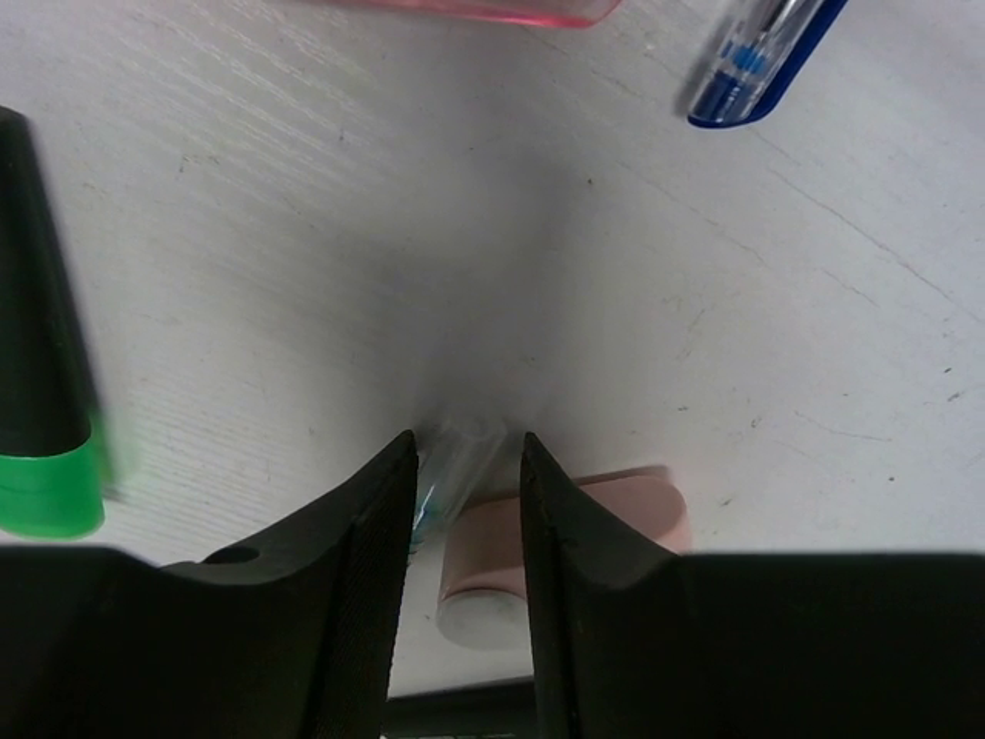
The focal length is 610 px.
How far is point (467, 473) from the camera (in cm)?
15.6
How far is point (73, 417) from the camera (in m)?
0.135
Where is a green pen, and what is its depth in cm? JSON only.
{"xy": [451, 465], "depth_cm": 15.4}
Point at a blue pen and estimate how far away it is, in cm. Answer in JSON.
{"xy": [762, 62], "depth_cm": 9.1}
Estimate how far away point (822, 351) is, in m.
0.129
